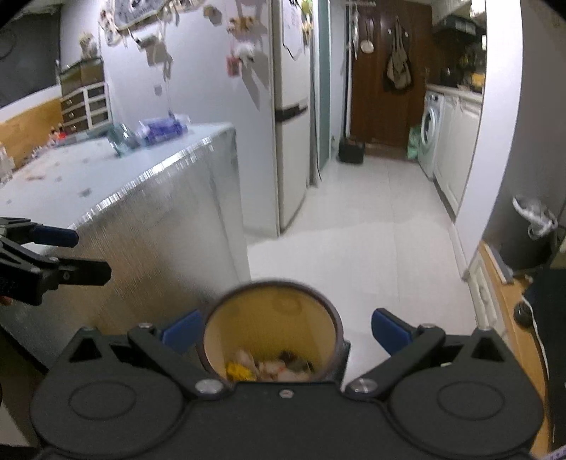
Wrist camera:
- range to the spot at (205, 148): 20.0 inches
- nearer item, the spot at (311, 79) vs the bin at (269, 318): The bin at (269, 318)
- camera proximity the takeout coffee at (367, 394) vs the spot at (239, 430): Not in frame
